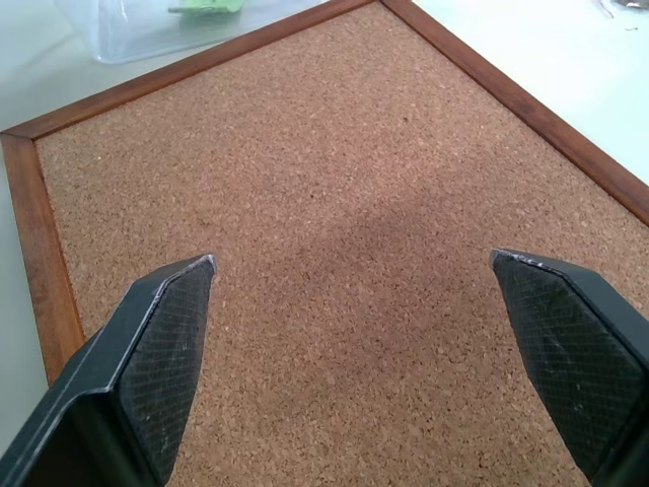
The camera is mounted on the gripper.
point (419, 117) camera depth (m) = 0.241
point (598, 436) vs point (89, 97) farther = point (89, 97)
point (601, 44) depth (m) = 0.273
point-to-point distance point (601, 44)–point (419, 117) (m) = 0.152
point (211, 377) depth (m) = 0.173
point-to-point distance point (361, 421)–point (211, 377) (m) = 0.067
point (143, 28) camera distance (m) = 0.317
